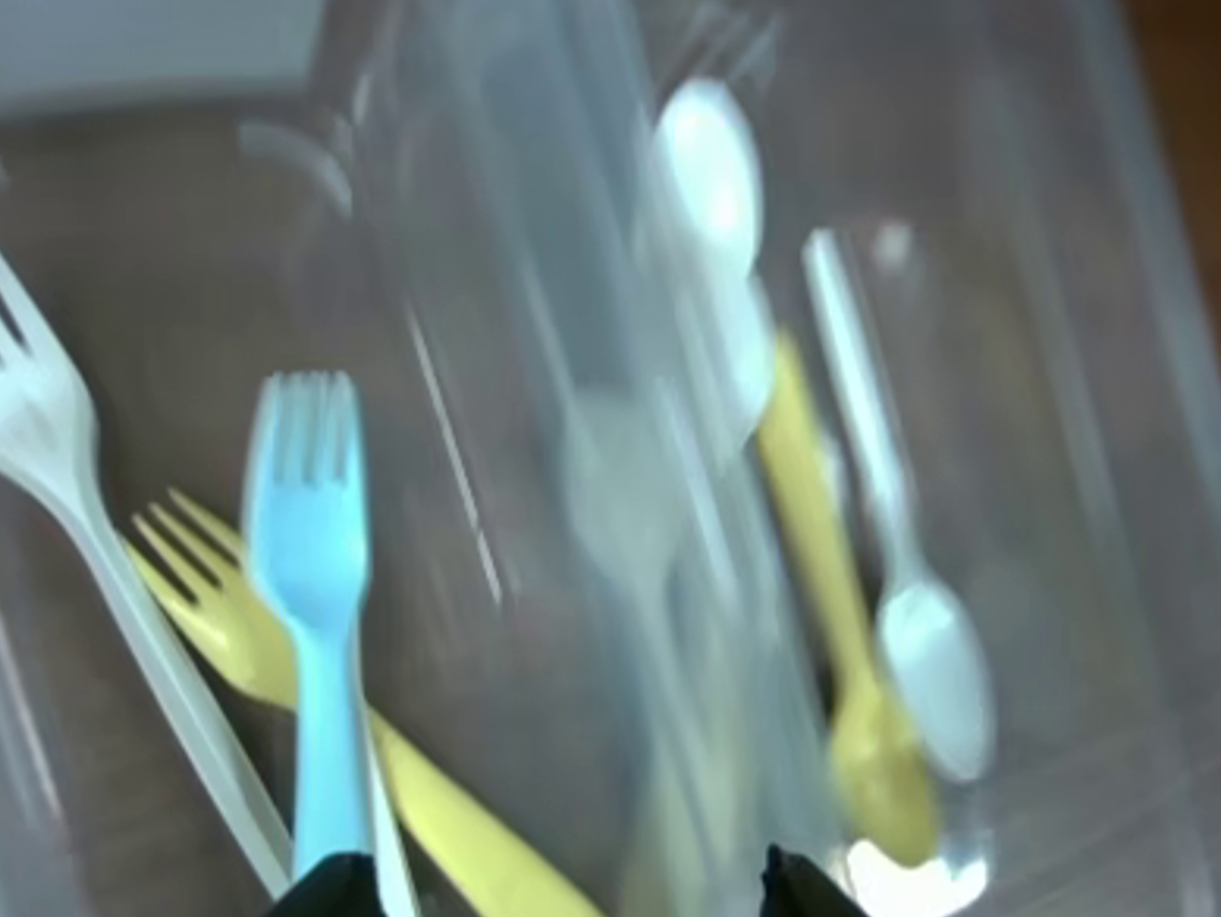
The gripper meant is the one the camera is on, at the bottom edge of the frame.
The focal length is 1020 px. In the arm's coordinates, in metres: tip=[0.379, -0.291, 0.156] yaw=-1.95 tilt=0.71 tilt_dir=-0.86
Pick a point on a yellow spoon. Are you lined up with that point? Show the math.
Yellow spoon: at (877, 764)
Where the gripper would land if lowered vertically: (334, 788)
Gap right in the image: about 0.150 m
Gap up in the image: about 0.003 m
Image right, in the arm's axes = (cos(yaw), sin(yaw)) = (cos(-1.95), sin(-1.95)) = (-0.370, -0.929)
Image up, in the arm's axes = (-sin(yaw), cos(yaw)) = (0.929, -0.370)
Move = gap right * image right + gap up * image up = 0.150 * (-0.370, -0.929) + 0.003 * (0.929, -0.370) = (-0.053, -0.140) m
Target = tip + move = (0.379, -0.291) + (-0.053, -0.140) = (0.326, -0.431) m
Distance to move = sqrt((-0.053)^2 + (-0.140)^2) = 0.150 m
Lined up (within 0.02 m)? 0.150 >= 0.02, so no
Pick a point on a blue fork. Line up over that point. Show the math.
Blue fork: at (306, 463)
Where the gripper would land if lowered vertically: (334, 788)
Gap right in the image: about -0.010 m
Gap up in the image: about 0.070 m
Image right, in the arm's axes = (cos(yaw), sin(yaw)) = (cos(-1.95), sin(-1.95)) = (-0.370, -0.929)
Image up, in the arm's axes = (-sin(yaw), cos(yaw)) = (0.929, -0.370)
Move = gap right * image right + gap up * image up = -0.010 * (-0.370, -0.929) + 0.070 * (0.929, -0.370) = (0.069, -0.017) m
Target = tip + move = (0.379, -0.291) + (0.069, -0.017) = (0.448, -0.308) m
Distance to move = sqrt(0.069^2 + (-0.017)^2) = 0.071 m
Lined up to begin with (within 0.02 m)? 0.071 >= 0.02, so no
